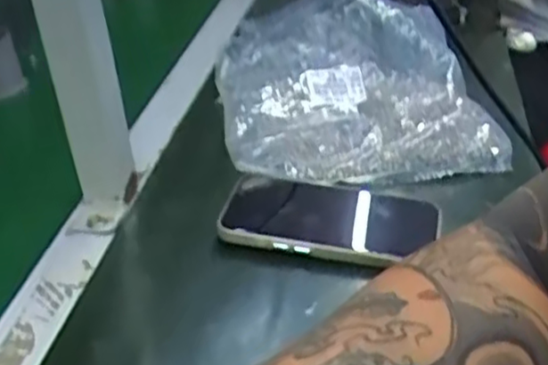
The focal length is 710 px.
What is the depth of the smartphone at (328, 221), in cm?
49.3
